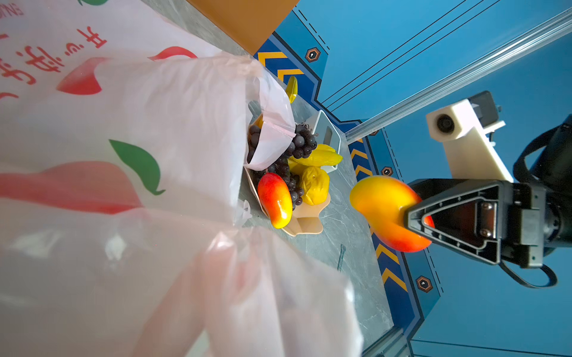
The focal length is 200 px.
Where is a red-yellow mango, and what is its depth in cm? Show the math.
Location: (385, 210)
Opposite edges: (371, 230), (418, 195)
Apparent span = sqrt((418 - 371)**2 + (230 - 195)**2) = 59 px
True span ~ 5.1 cm
Depth = focal length * true span / apparent span = 200 * 5.1 / 59 = 17.3 cm
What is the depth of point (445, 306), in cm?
61.4
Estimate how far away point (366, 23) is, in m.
0.548
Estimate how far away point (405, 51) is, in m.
0.631
